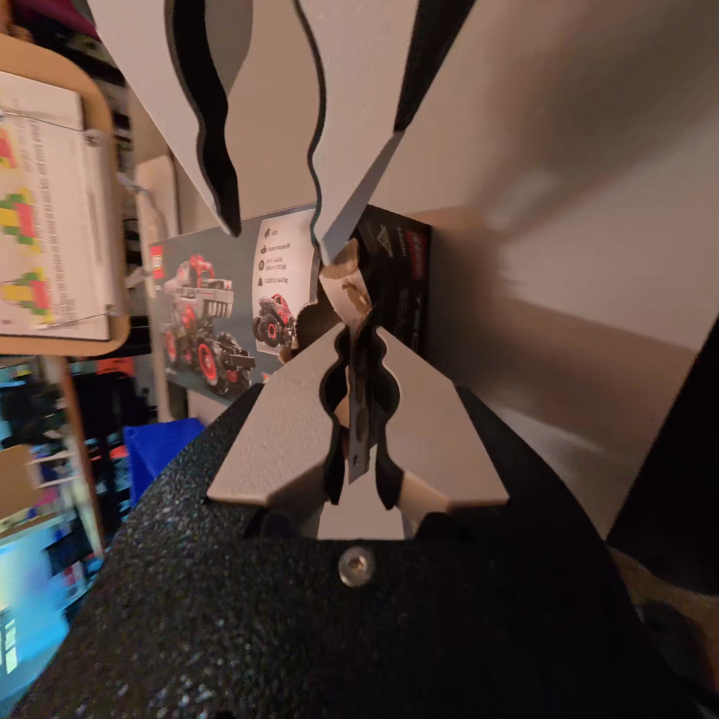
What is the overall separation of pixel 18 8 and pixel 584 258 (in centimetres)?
200.6

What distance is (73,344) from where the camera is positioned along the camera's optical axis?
411 mm

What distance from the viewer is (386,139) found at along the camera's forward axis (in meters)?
0.078

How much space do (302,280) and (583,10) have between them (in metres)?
0.184

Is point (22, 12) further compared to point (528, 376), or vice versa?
point (22, 12)

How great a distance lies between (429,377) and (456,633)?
0.219 feet

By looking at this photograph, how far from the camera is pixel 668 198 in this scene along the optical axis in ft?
0.442

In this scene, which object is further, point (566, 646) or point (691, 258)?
point (691, 258)

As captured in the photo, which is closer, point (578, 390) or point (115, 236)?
point (578, 390)

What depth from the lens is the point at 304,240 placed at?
0.480 ft

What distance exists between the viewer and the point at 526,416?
187mm

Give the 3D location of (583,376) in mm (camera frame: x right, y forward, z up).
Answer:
(122, 165, -10)

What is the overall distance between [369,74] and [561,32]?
15.9cm

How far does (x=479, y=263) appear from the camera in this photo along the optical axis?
19.1 centimetres

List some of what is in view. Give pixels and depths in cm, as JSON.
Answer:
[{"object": "lego box", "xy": [206, 296], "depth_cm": 22.2}]

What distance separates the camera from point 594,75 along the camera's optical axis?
0.471 feet

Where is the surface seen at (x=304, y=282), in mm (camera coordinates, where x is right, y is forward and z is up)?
(-27, 146, 37)

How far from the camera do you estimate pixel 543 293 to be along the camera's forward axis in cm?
17.1
